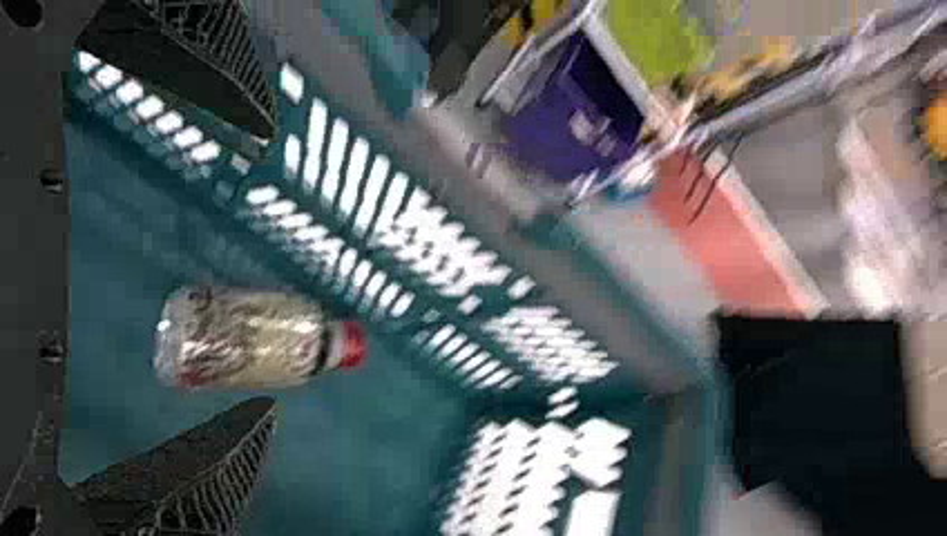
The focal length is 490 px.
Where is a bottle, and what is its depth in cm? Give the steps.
Location: (244, 340)
Opposite edges: (260, 291), (260, 387)
Size in pixels = 387 - 291 = 96 px
Real size: about 6.4 cm
Distance from the camera = focal length * real size / size in pixels = 490 * 6.4 / 96 = 32.7 cm
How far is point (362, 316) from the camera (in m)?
0.432
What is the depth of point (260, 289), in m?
0.387
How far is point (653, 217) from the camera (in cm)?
259.5
